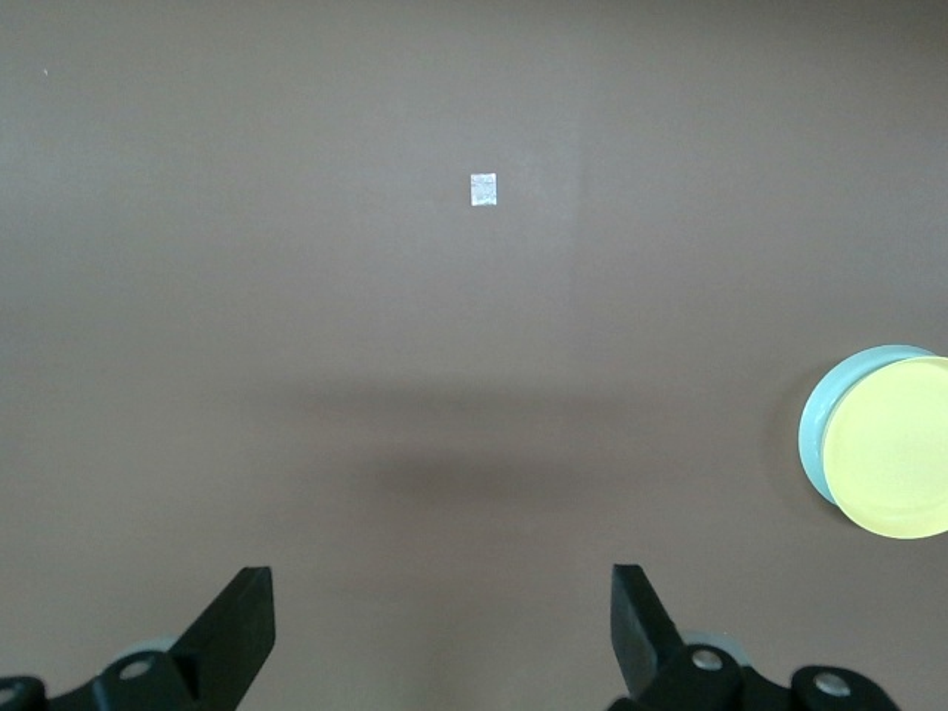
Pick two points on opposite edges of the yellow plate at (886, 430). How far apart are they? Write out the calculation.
True size ~ 17.3 cm
Edge pixels: (885, 366), (885, 535)
Size in the image = 535 - 366 = 169 px
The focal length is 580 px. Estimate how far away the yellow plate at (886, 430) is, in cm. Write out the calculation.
Distance from the camera = focal length * true size / size in the image = 580 * 17.3 / 169 = 59.4 cm
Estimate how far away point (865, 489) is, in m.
0.57
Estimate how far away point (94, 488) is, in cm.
59.9
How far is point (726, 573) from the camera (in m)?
0.61
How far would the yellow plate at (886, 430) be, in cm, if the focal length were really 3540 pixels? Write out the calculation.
Distance from the camera = focal length * true size / size in the image = 3540 * 17.3 / 169 = 362.4 cm
